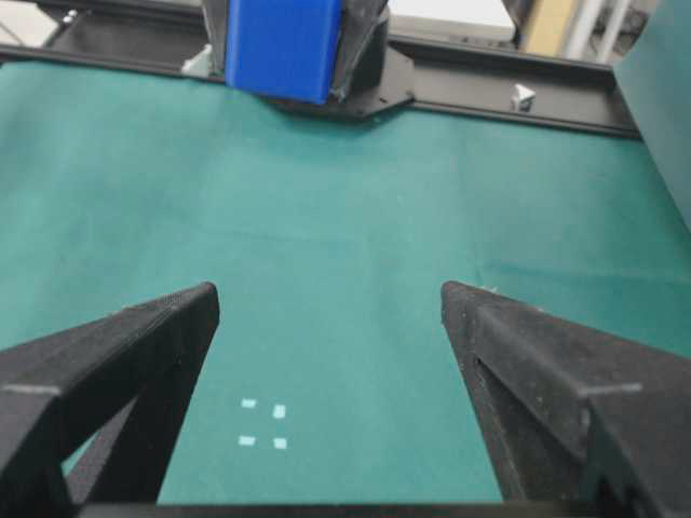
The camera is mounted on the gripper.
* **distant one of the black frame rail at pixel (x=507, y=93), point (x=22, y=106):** black frame rail at pixel (x=507, y=93)
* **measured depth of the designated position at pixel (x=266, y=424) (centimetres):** 43.3
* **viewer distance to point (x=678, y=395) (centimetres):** 8.6
